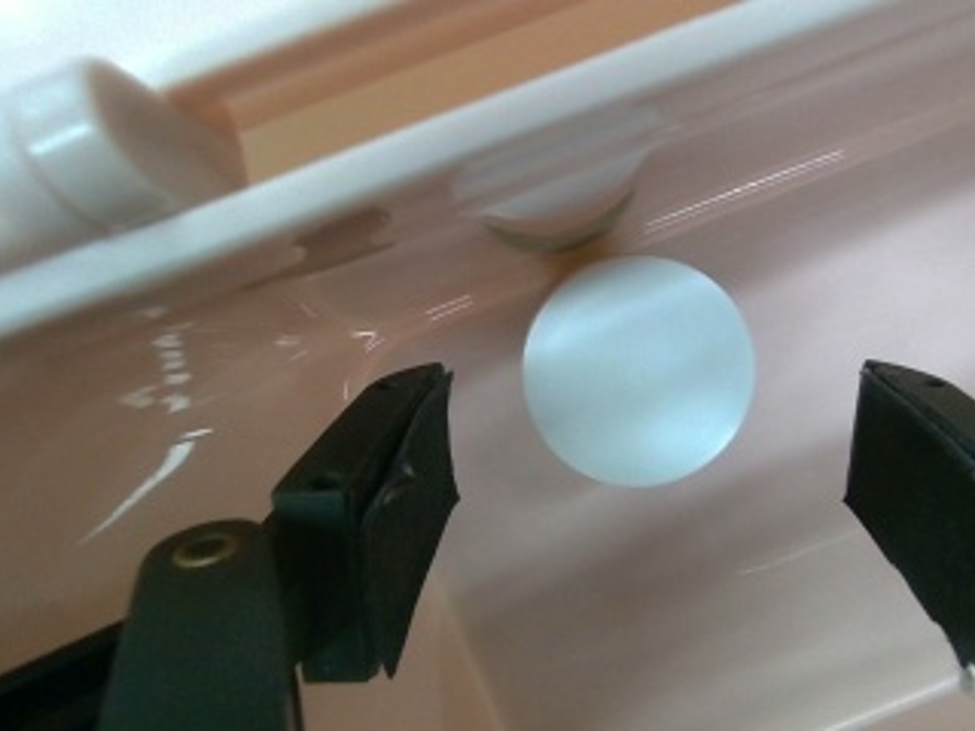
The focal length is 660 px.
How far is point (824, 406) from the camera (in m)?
0.17
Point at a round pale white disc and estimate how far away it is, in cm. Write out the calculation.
Pixel: (638, 373)
Edges: (522, 371), (754, 371)
Size in pixels = 754 - 522 = 232 px
True size ~ 3.9 cm
Distance = focal length * true size / size in pixels = 660 * 3.9 / 232 = 11.1 cm
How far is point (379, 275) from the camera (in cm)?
16.0
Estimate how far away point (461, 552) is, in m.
0.17
